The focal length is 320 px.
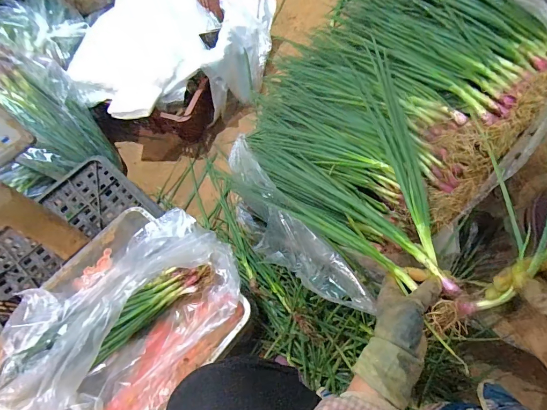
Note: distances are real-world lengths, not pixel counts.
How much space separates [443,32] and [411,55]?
0.059 m

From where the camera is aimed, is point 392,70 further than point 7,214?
No

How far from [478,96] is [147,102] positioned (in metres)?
0.711

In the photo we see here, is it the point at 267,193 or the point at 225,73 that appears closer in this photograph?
the point at 267,193

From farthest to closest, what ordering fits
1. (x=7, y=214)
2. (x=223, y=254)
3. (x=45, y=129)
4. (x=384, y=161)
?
(x=45, y=129), (x=7, y=214), (x=223, y=254), (x=384, y=161)

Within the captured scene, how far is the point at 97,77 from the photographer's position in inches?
34.64

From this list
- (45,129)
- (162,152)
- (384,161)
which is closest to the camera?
(384,161)

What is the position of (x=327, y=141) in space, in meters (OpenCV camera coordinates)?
(0.088, -0.098, 0.515)

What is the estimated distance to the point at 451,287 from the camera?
336mm

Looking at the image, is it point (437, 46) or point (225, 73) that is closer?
point (437, 46)

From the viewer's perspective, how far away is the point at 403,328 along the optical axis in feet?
1.026

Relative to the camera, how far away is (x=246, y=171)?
589mm

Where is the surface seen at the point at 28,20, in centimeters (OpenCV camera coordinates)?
(-60.5, -45.7, 89.8)

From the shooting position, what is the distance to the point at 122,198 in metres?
0.772

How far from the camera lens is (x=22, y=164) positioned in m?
0.865

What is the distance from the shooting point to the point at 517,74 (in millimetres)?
448

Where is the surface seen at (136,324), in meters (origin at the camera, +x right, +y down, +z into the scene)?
(-0.218, 0.195, 0.531)

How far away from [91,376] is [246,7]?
963 millimetres

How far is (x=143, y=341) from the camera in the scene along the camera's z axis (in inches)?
20.85

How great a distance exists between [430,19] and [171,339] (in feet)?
2.139

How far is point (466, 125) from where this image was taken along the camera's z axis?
1.453ft

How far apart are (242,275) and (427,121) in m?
0.503

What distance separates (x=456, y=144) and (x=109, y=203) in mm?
716
